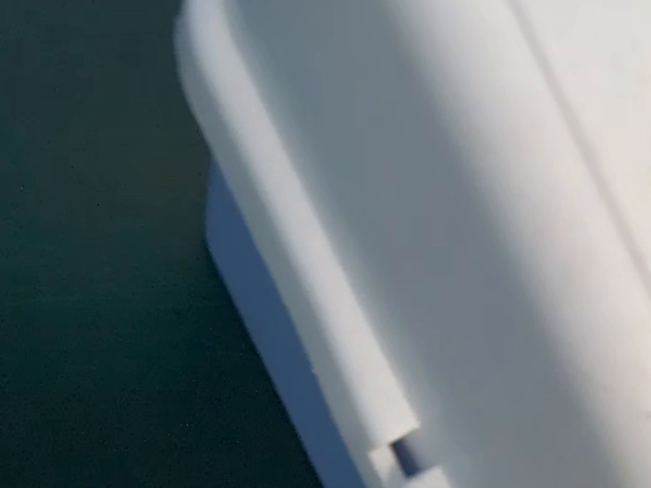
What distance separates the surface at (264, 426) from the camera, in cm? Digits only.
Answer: 17.0
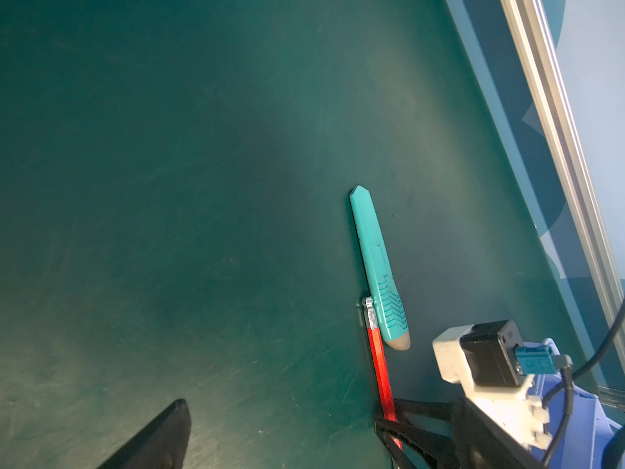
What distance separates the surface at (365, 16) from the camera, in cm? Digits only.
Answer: 29.2
